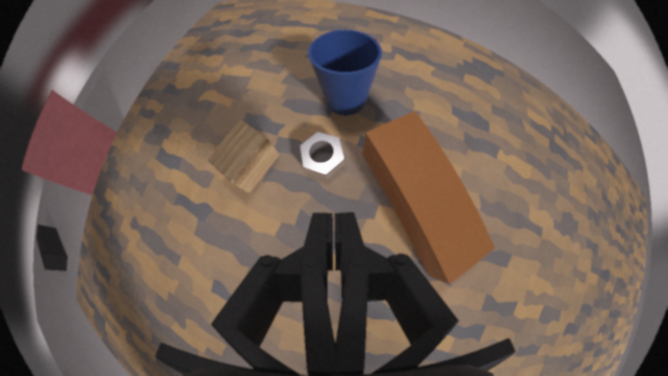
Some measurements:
**Can you measure point (422, 87) to the nut seen at (317, 145)?**
About 157 mm.

**The nut seen at (317, 145) — depth?**
About 220 mm.

**how far away is the cup seen at (344, 57) from the block seen at (427, 196)**
About 165 mm.

**Estimate how far from the lens the cup seen at (344, 57) is.**
About 208 mm.

**Guess how far the block seen at (427, 196) is from the lens.**
About 165 mm.

**Estimate how far from the lens point (446, 51) is.**
About 263 mm.

